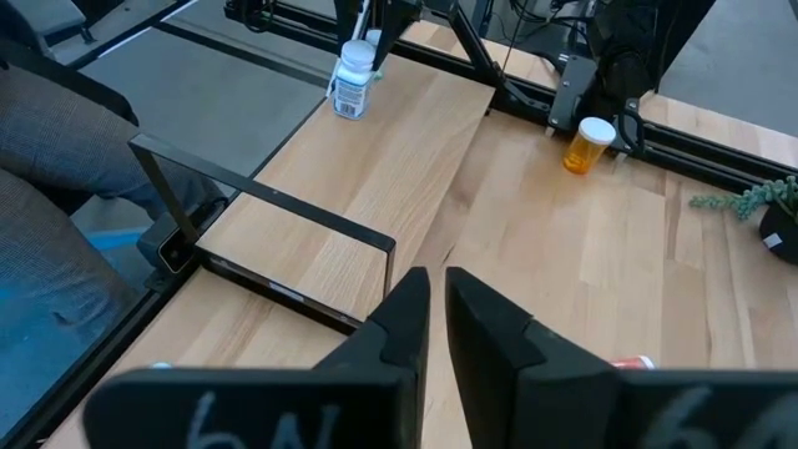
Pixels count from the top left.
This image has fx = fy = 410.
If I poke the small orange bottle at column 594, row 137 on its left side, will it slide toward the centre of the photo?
No.
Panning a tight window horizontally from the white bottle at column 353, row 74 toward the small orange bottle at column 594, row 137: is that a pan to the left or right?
Right.
